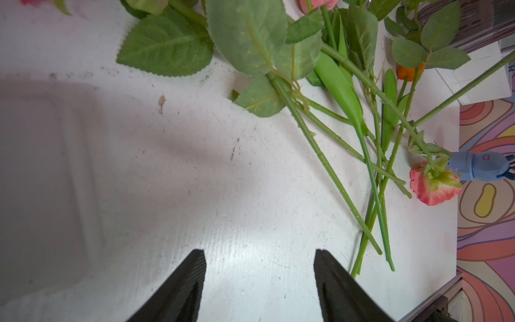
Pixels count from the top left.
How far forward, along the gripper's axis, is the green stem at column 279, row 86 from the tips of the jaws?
69 millimetres

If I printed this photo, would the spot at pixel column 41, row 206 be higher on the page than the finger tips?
Yes

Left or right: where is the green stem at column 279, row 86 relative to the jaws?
Right

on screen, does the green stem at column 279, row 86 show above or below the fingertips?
Above

